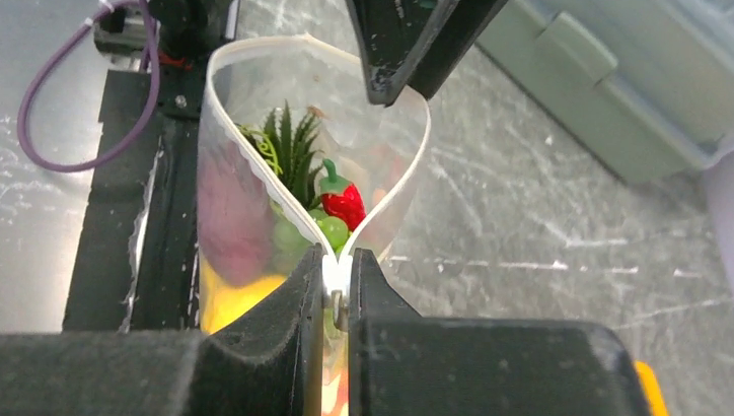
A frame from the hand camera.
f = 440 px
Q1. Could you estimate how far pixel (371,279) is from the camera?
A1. 11.0 cm.

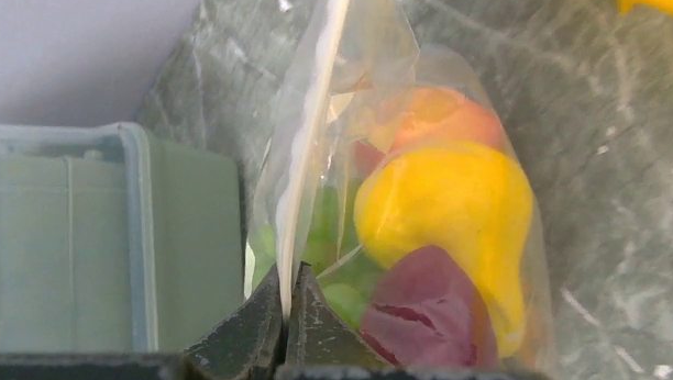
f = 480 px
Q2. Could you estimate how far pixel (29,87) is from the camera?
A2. 41.0 cm.

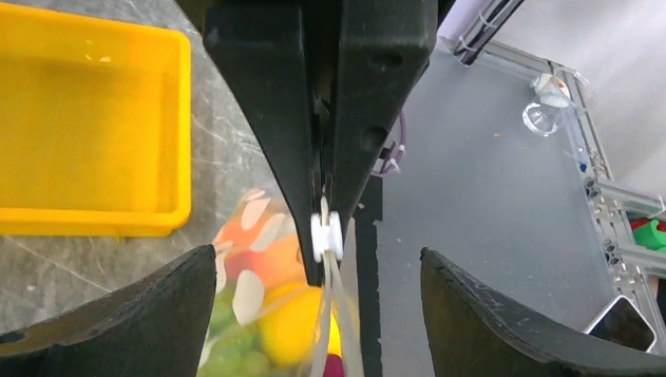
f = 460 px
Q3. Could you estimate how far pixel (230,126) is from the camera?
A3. 56.9 cm.

